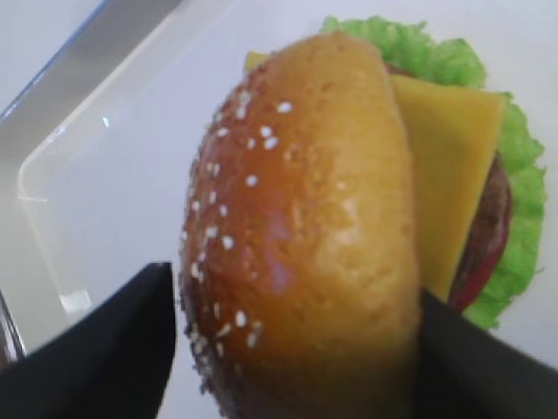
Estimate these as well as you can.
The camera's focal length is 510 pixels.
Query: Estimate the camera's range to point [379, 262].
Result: 3.3 inches
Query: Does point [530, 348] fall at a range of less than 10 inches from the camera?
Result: Yes
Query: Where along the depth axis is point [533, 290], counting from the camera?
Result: 6.8 inches
